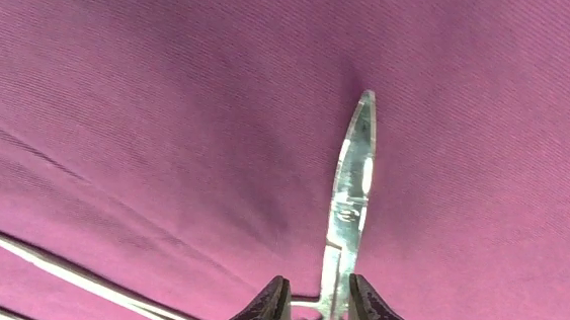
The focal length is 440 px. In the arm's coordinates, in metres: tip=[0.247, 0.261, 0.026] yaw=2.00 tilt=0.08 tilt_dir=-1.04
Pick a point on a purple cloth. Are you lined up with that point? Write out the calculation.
Purple cloth: at (129, 103)
Where the gripper would land: (321, 258)
Gap right in the picture ≈ -0.047 m
Gap up in the picture ≈ 0.064 m
Picture right, in the arm's axes = (cos(yaw), sin(yaw)) = (cos(2.00), sin(2.00)) = (-0.416, 0.909)
Picture up, in the arm's axes = (-sin(yaw), cos(yaw)) = (-0.909, -0.416)
Move = gap right × picture right + gap up × picture up = -0.047 × (-0.416, 0.909) + 0.064 × (-0.909, -0.416) = (-0.039, -0.069) m
Target = tip + move = (0.247, 0.261) + (-0.039, -0.069) = (0.208, 0.192) m
Distance to move = √((-0.039)² + (-0.069)²) = 0.079 m
Lined up (within 0.02 m)? 0.079 ≥ 0.02, so no
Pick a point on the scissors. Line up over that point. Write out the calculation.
Scissors: at (352, 181)
Where the gripper would land: (321, 258)
Gap right in the picture ≈ 0.008 m
Gap up in the picture ≈ 0.040 m
Picture right, in the arm's axes = (cos(yaw), sin(yaw)) = (cos(2.00), sin(2.00)) = (-0.416, 0.909)
Picture up, in the arm's axes = (-sin(yaw), cos(yaw)) = (-0.909, -0.416)
Move = gap right × picture right + gap up × picture up = 0.008 × (-0.416, 0.909) + 0.040 × (-0.909, -0.416) = (-0.040, -0.009) m
Target = tip + move = (0.247, 0.261) + (-0.040, -0.009) = (0.207, 0.252) m
Distance to move = √((-0.040)² + (-0.009)²) = 0.041 m
Already lined up (within 0.02 m)? 0.041 ≥ 0.02, so no
